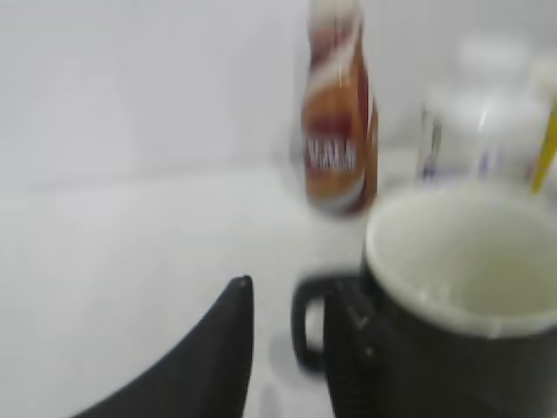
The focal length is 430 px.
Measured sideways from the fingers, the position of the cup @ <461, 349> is 2 inches to the right.
